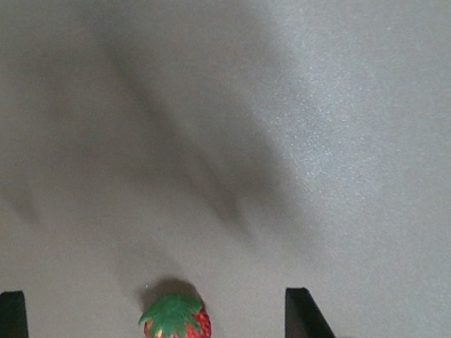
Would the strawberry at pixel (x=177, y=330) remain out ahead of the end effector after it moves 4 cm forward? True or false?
false
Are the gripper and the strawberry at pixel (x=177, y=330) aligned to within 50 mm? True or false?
true
